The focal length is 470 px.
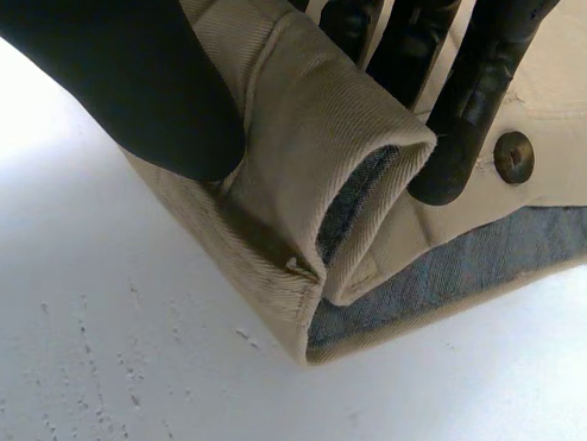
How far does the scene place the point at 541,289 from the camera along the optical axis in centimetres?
16.7

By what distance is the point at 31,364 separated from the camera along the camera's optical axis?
11.8cm

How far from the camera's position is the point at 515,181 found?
6.45 inches

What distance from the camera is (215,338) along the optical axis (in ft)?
0.431

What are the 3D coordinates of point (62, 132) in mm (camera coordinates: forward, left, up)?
(132, 66, 25)

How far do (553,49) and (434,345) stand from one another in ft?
0.471

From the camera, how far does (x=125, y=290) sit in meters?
0.128

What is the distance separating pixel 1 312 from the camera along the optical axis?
0.391 feet

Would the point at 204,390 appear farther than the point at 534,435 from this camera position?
No

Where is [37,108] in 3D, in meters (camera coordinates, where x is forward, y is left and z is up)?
(0.132, 0.074, 0.032)

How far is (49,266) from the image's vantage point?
0.407ft

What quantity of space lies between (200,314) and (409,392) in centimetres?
6.7

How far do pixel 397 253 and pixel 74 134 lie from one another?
0.103 m

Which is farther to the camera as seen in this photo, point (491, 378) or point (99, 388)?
point (491, 378)

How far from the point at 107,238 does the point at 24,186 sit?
0.027 m

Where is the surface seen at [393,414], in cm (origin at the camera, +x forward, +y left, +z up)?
(14.0, -2.9, -5.6)

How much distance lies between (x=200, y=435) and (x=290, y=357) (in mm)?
31

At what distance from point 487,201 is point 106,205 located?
4.83 inches

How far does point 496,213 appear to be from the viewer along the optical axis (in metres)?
0.160

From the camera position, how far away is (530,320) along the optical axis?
0.163m

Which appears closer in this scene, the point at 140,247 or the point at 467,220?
the point at 140,247
